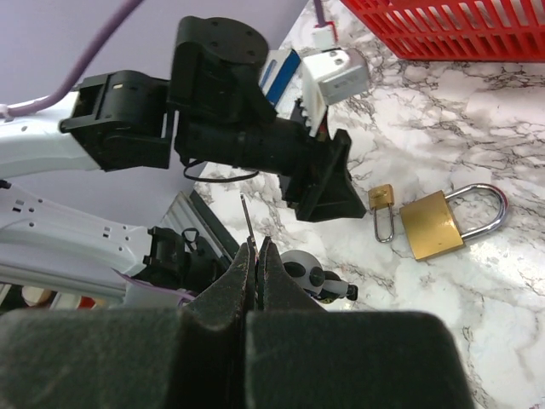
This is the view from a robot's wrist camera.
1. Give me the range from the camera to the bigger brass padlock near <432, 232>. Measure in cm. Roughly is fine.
Its depth is about 35cm.
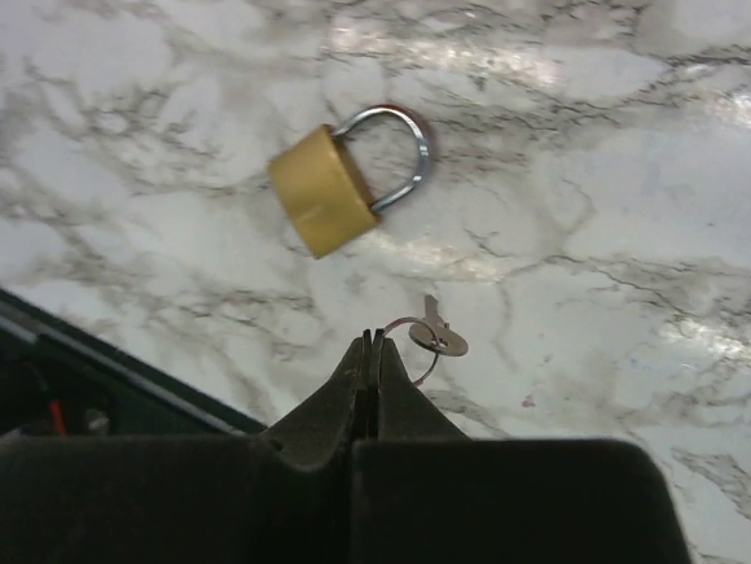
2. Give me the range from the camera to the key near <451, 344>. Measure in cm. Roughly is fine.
Its depth is about 31cm.
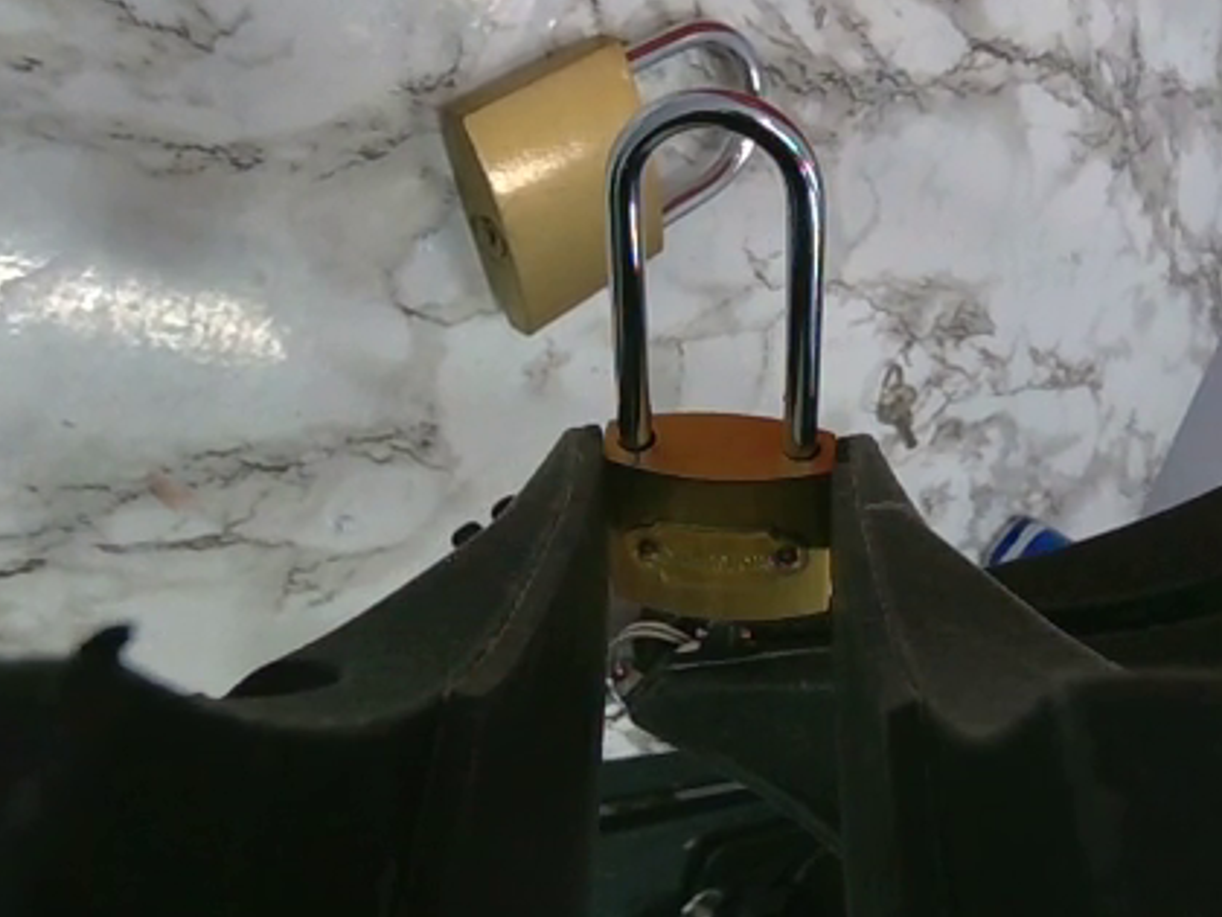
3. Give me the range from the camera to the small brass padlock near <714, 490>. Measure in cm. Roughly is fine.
Its depth is about 13cm.
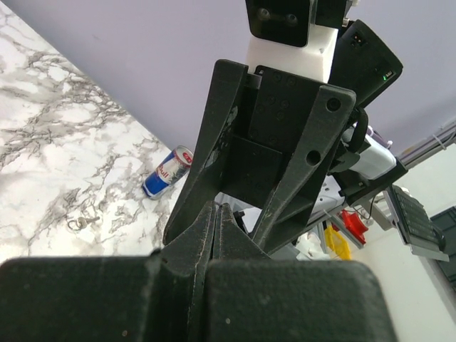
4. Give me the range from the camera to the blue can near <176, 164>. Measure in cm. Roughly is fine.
Its depth is about 56cm.
